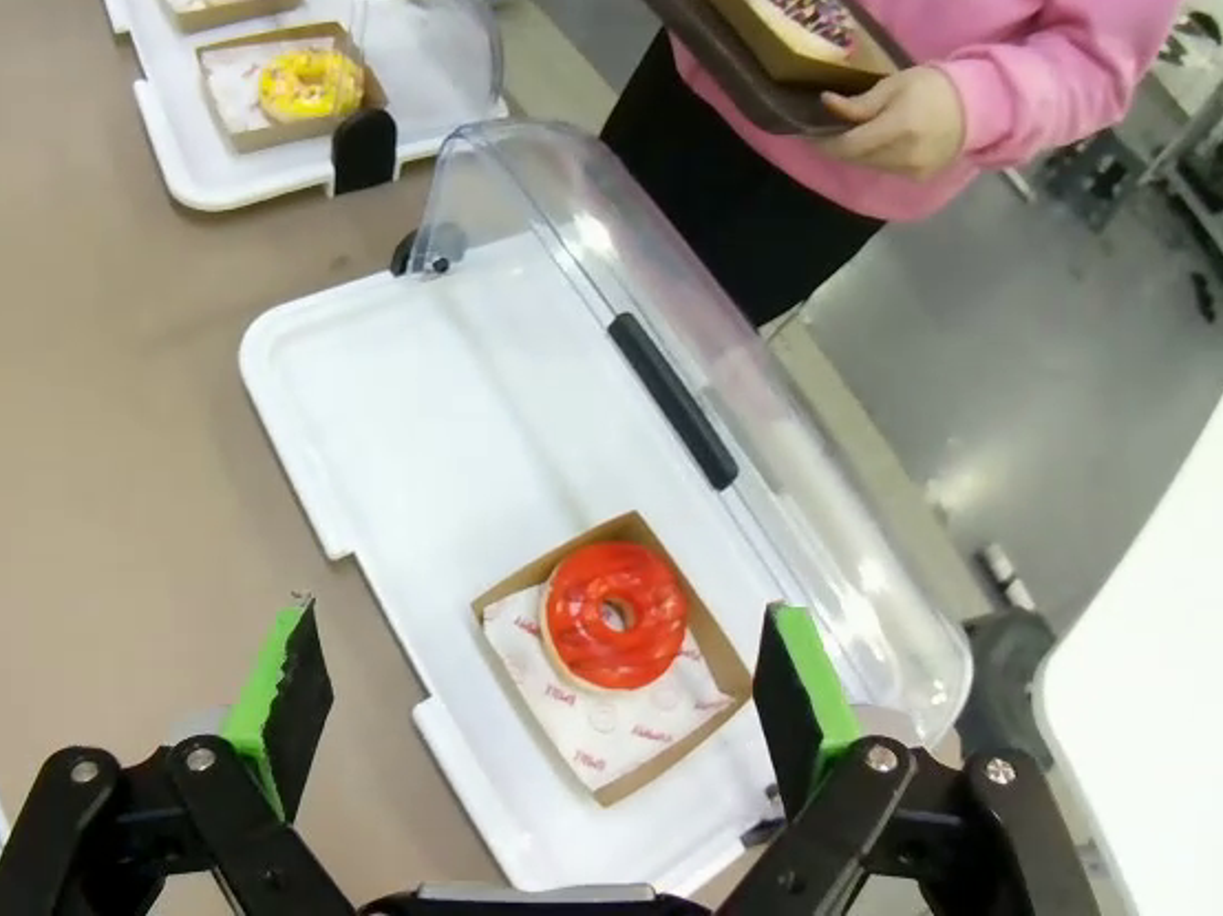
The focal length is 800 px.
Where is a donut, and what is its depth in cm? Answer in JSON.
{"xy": [614, 597], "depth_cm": 47.3}
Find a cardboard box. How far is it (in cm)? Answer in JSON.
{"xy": [628, 528], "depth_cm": 50.2}
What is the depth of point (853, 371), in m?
1.963
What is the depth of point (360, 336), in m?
0.553
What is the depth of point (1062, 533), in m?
1.887
